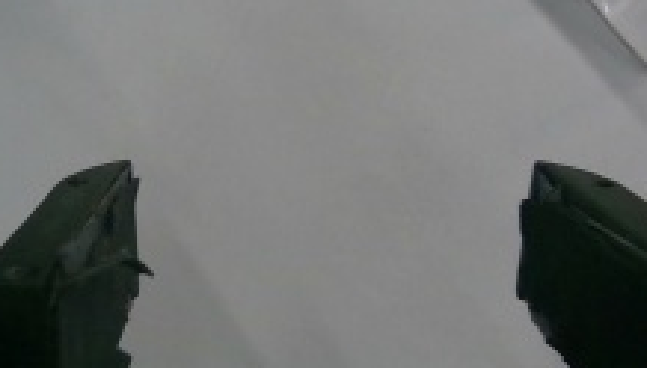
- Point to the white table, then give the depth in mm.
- <87, 1>, 197mm
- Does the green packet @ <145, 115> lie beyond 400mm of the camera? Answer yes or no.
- not found
